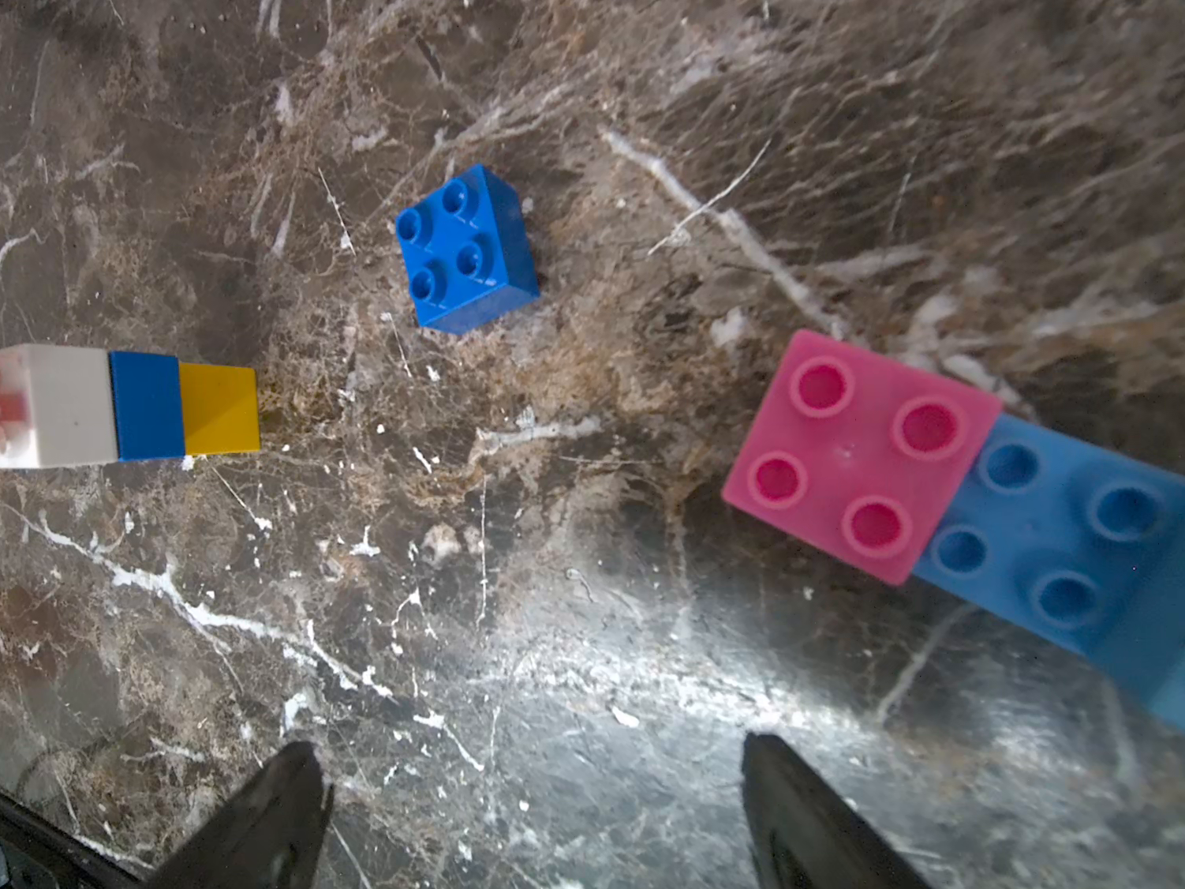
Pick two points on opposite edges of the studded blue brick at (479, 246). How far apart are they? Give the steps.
Actual size ≈ 3.5 cm
Edge pixels: (405, 264), (525, 236)
Size in pixels = √((525 − 405)² + (264 − 236)²) = 123 px
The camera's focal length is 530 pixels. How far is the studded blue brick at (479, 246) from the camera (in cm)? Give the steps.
Distance = focal length × actual size / size in pixels = 530 × 3.5 / 123 = 15.1 cm
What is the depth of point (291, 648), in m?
0.22
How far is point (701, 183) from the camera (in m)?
0.13
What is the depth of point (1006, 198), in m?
0.11
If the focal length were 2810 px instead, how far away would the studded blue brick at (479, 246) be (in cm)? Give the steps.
Distance = focal length × actual size / size in pixels = 2810 × 3.5 / 123 = 80.0 cm
